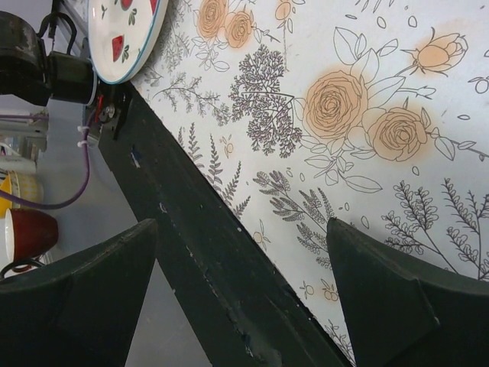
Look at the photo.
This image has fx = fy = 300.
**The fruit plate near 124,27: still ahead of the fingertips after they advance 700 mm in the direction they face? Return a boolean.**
False

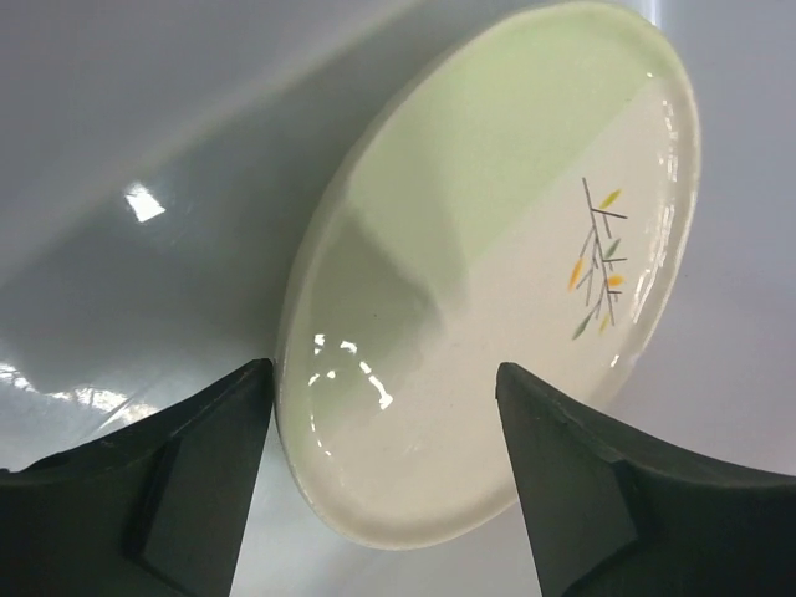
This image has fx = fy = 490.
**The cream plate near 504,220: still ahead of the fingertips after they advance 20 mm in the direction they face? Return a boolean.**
True

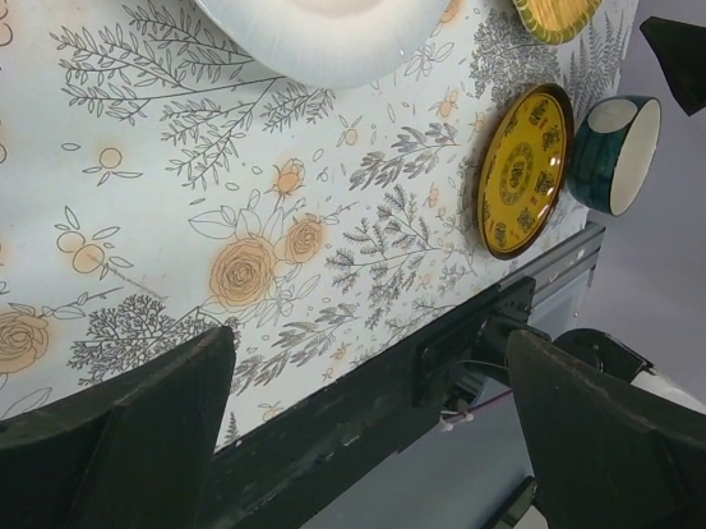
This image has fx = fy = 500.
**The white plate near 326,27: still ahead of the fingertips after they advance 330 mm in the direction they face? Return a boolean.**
False

